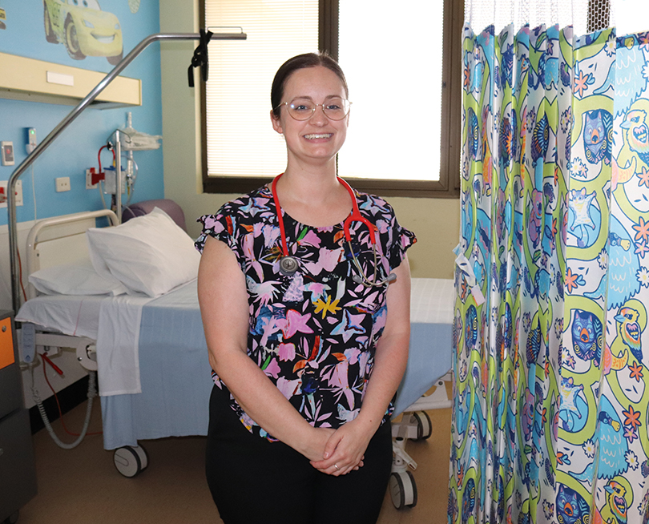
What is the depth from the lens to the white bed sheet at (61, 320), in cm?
251.2
